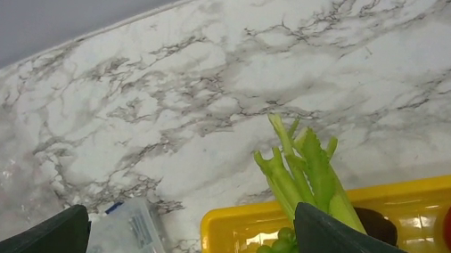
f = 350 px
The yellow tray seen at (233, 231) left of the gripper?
Nope.

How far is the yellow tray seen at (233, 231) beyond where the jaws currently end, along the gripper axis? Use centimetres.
Roughly 12.2 cm.

